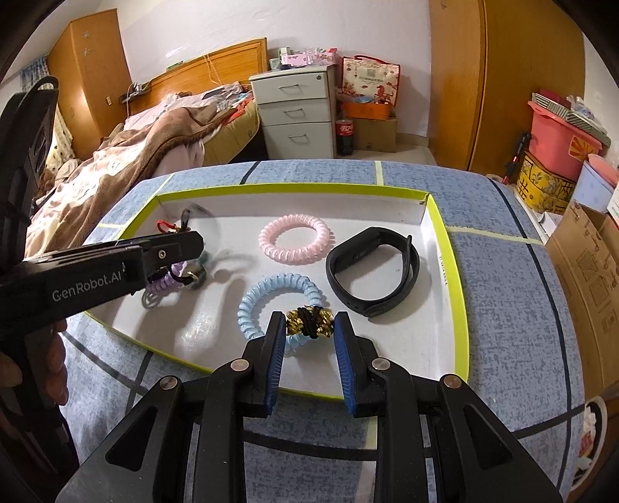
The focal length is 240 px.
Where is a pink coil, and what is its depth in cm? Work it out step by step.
Pixel: (282, 255)
Edges: (260, 249), (328, 228)
Span in pixels = √((328 − 260)² + (249 − 228)²) = 71 px
True span ≈ 5.4 cm
Depth = focal length × true span / span in pixels = 240 × 5.4 / 71 = 18.3 cm
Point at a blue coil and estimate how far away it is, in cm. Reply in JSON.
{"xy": [286, 280], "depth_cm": 15.5}
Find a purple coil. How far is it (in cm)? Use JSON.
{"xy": [166, 285], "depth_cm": 16.8}
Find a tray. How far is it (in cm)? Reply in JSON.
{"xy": [192, 329], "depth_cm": 14.5}
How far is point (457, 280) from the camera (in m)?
0.11
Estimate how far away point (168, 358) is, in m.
0.13
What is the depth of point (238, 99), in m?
1.13
